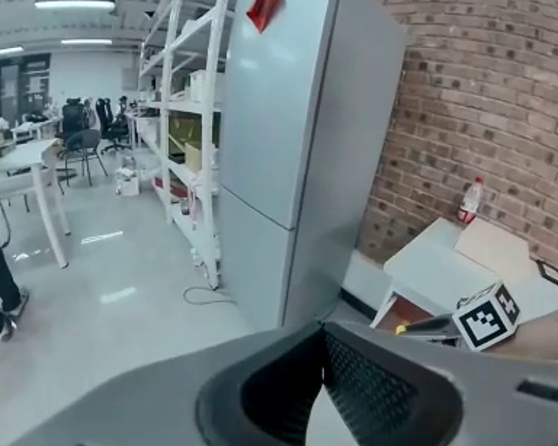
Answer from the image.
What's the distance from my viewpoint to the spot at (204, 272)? 1444 mm.
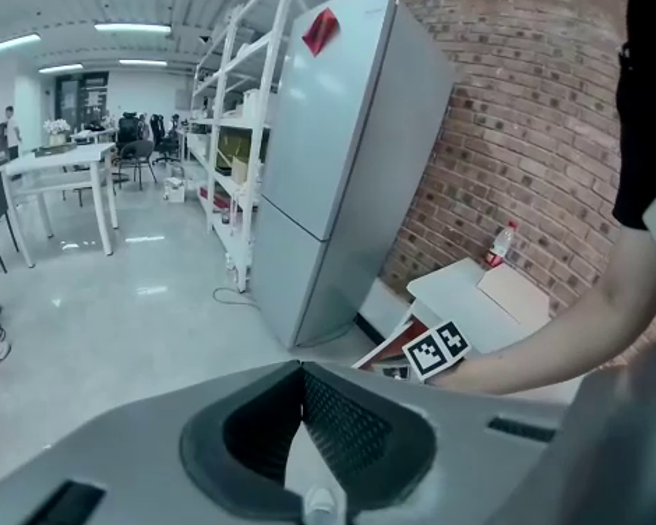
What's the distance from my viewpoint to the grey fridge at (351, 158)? 606 mm.
